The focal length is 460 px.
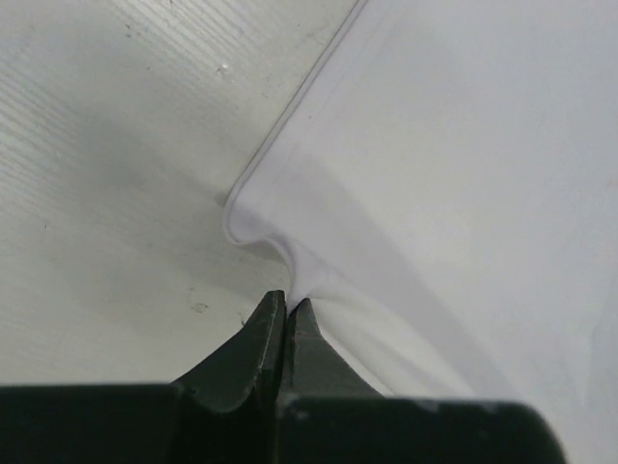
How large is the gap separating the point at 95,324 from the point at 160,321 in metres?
0.032

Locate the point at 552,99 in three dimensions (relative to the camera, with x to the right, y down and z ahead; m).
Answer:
(0.147, -0.079, 0.276)

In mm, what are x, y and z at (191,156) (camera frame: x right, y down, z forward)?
(-54, -35, 209)

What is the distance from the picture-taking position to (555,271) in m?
0.344

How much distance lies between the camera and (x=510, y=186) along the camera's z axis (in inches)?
11.45

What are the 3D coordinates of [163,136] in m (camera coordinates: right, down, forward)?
(-0.064, -0.042, 0.201)

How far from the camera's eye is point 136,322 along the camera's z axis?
0.761ft

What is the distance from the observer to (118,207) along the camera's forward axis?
20.6cm

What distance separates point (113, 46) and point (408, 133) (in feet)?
0.486

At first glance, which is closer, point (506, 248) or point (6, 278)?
point (6, 278)

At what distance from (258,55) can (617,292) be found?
36.9cm

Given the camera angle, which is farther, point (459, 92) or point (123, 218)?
point (459, 92)

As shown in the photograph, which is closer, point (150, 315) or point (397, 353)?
point (150, 315)

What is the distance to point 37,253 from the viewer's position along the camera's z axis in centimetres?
20.0

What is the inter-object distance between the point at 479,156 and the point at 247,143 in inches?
5.56

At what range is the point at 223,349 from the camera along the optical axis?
0.310 feet

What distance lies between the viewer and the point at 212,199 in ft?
0.725

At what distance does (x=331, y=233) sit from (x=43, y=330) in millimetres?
154

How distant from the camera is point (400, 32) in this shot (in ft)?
0.733

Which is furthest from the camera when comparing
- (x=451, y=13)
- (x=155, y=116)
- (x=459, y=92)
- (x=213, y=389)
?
(x=459, y=92)

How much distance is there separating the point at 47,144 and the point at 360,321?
19.8 cm

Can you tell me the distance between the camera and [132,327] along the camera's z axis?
0.232 m

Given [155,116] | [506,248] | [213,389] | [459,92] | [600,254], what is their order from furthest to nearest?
1. [600,254]
2. [506,248]
3. [459,92]
4. [155,116]
5. [213,389]
